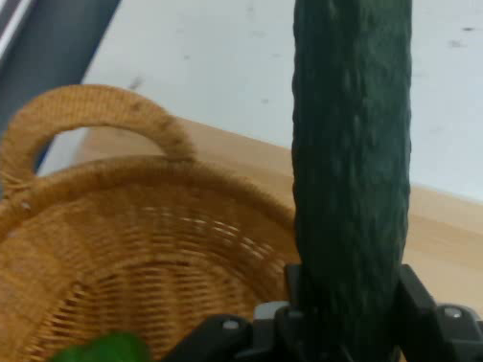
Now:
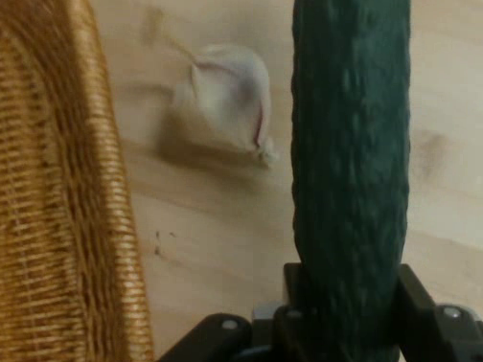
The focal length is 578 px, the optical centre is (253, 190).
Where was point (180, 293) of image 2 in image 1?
out of view
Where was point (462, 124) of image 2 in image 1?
out of view
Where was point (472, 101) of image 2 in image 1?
out of view
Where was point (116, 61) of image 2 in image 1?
hidden
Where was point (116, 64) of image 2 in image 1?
hidden
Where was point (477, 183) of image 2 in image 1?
out of view
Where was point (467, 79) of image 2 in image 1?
out of view
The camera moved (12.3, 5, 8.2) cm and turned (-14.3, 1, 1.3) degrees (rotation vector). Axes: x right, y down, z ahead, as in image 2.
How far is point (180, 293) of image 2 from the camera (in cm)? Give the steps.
Match in image 1: out of view, so can't triangulate
Depth by eye ~ 26.6 cm
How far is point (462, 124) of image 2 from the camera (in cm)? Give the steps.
Match in image 1: out of view, so can't triangulate
Depth by eye ~ 26.8 cm
